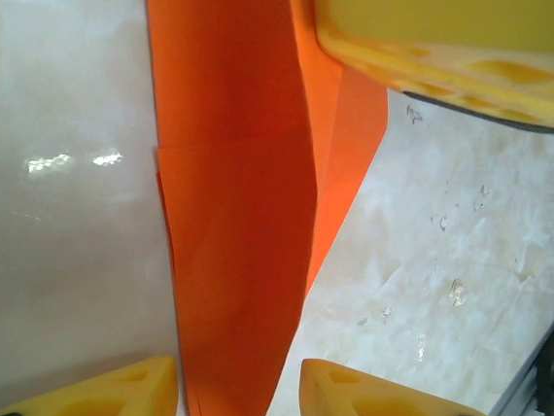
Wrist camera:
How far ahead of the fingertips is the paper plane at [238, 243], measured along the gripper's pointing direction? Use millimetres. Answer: 11 millimetres
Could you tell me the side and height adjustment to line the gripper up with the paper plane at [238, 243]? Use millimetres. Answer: Left by 0 millimetres, then up by 31 millimetres
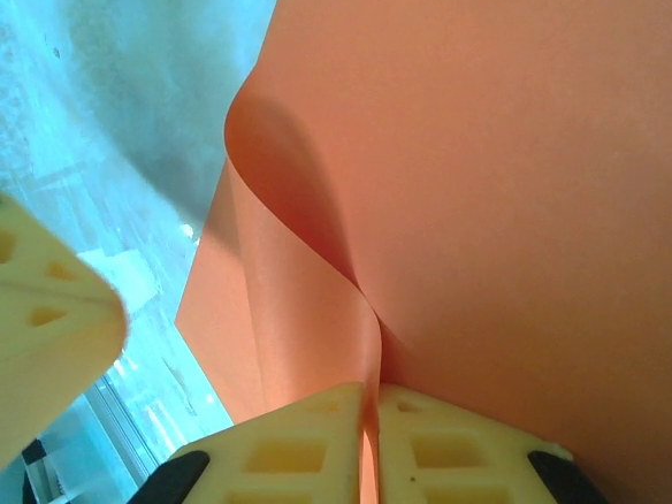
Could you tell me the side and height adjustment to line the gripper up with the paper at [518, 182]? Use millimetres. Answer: Right by 19 millimetres, then up by 52 millimetres
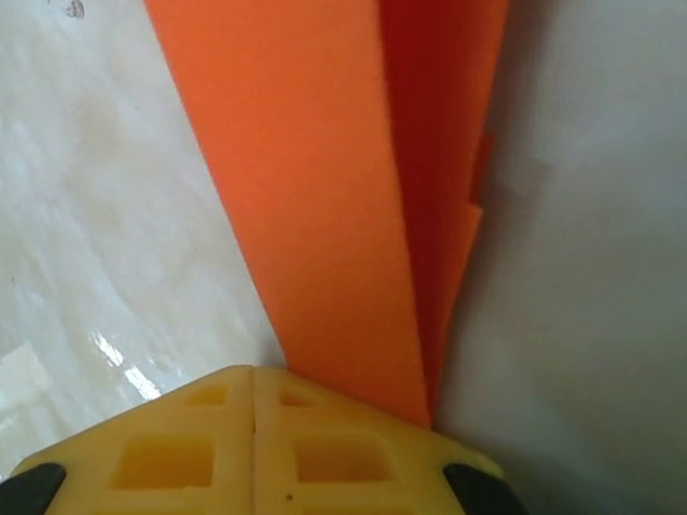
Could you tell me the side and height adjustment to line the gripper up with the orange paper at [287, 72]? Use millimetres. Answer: Right by 3 millimetres, then up by 54 millimetres
